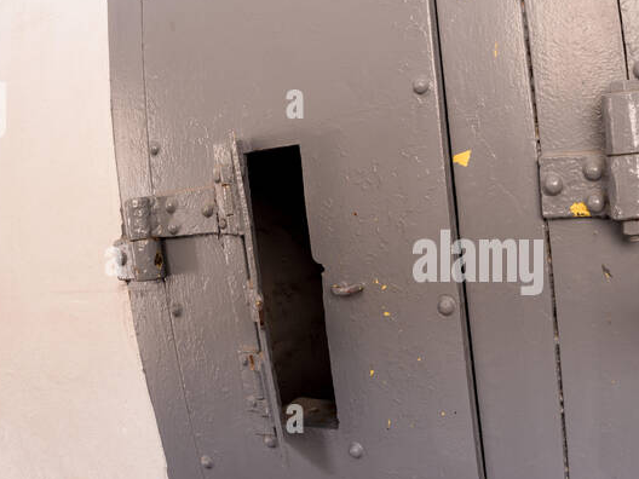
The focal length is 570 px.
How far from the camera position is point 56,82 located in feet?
6.49

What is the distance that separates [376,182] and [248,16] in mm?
513

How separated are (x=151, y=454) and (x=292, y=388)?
0.53 metres

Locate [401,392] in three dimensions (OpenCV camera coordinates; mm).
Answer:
(187, 341, 1230)

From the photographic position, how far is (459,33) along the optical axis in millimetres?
1187

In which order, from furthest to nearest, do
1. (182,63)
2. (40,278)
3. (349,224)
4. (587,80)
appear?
(40,278) → (182,63) → (349,224) → (587,80)

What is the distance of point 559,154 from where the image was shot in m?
1.05

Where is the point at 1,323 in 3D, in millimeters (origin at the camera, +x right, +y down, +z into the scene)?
(-1030, 322, 2334)

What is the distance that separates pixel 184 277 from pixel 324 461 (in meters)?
0.59

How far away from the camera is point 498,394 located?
1.12 meters

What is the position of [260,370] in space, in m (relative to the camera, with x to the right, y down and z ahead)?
(-0.12, 0.31, 1.37)

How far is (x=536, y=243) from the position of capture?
107 centimetres

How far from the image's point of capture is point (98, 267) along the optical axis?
188 cm

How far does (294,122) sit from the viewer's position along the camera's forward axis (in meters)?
1.37

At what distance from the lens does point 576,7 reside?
1.09 m

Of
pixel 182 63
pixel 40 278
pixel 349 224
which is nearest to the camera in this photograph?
pixel 349 224

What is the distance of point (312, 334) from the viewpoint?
64.5 inches

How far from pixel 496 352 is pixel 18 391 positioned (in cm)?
185

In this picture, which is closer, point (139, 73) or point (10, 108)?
point (139, 73)

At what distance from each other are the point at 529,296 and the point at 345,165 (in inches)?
19.2

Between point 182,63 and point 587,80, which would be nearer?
point 587,80

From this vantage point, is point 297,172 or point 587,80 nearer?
point 587,80

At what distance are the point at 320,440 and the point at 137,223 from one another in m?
0.73
